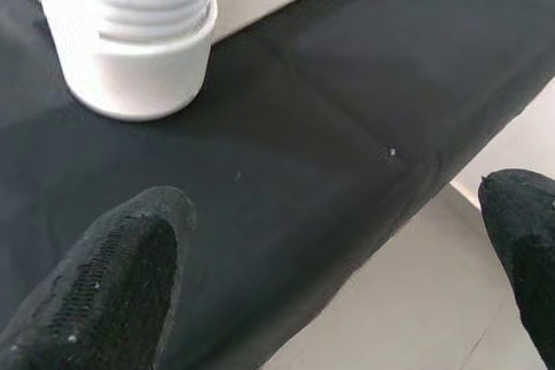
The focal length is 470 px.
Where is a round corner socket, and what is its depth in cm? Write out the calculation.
Pixel: (126, 81)
Opposite edges: (60, 64), (208, 56)
Size in pixels = √((208 − 60)² + (64 − 56)²) = 148 px
Actual size ≈ 5.6 cm
Depth = focal length × actual size / size in pixels = 470 × 5.6 / 148 = 17.8 cm
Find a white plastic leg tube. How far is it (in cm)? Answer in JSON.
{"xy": [132, 18], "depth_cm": 14.9}
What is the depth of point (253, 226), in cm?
18.0
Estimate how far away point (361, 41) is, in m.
0.263
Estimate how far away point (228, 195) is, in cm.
18.4
